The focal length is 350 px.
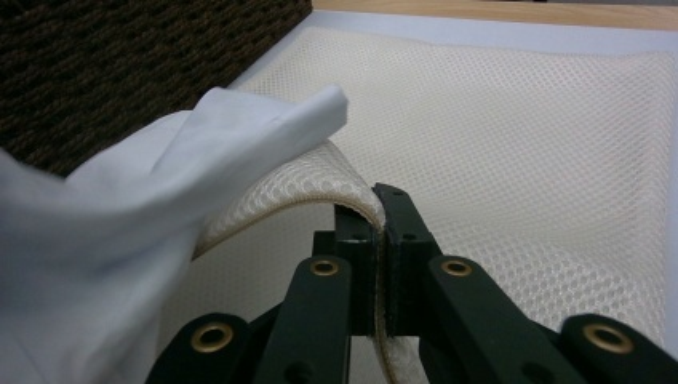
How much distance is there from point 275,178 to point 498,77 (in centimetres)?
21.5

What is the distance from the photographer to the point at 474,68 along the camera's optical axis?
0.26m

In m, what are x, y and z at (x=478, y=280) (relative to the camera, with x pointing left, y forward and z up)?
(-0.027, 0.067, -0.017)

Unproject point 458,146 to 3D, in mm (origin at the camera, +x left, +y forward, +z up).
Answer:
(-75, 218, 28)

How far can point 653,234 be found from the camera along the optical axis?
0.16 m

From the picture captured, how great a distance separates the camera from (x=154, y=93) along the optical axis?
25.7 centimetres

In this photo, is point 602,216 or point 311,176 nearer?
point 311,176

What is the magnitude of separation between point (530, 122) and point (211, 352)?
0.23 m

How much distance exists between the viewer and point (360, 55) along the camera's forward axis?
0.30 meters

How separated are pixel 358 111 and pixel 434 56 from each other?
0.08m

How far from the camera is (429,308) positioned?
7.5cm

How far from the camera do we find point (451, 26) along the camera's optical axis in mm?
328

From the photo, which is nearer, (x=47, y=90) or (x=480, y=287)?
(x=480, y=287)

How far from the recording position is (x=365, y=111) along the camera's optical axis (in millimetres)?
256

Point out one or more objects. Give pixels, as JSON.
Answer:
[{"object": "mesh bag", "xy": [518, 144]}, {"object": "shirt", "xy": [120, 240]}]

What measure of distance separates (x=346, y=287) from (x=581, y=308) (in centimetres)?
11.2

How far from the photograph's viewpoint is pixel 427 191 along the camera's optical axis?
19.9 cm

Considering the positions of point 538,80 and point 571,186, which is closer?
point 571,186
